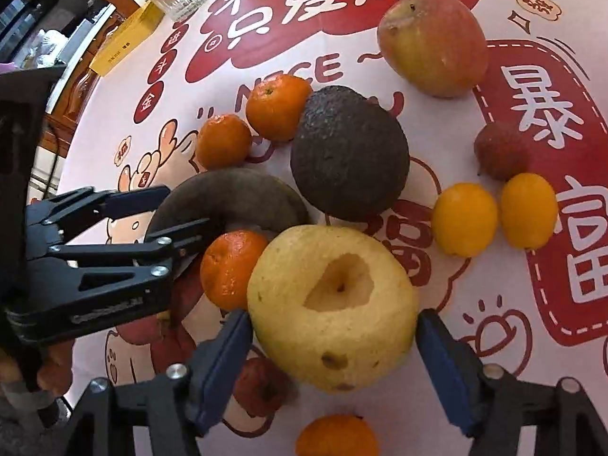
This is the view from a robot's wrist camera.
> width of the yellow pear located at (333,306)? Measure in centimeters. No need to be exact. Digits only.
7
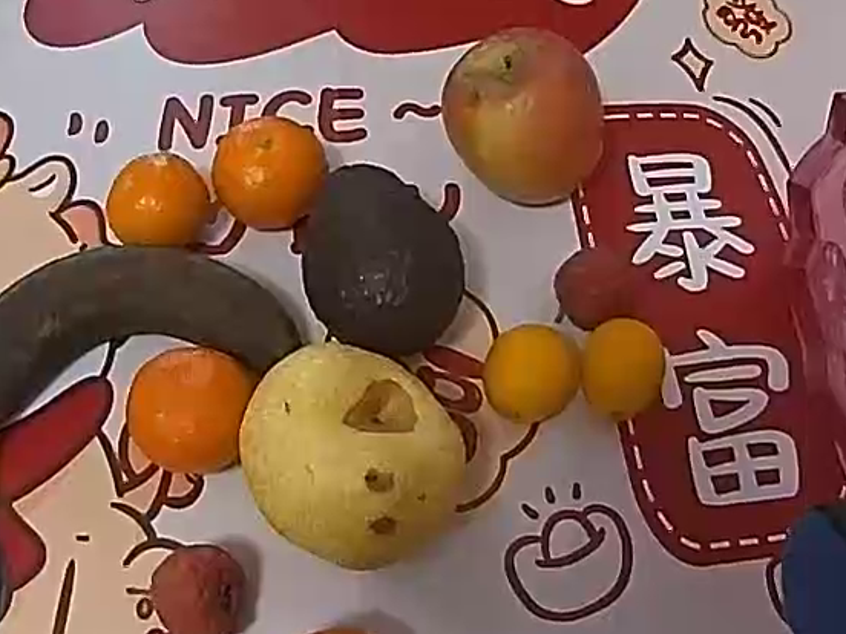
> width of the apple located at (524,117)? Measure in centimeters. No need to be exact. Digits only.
6
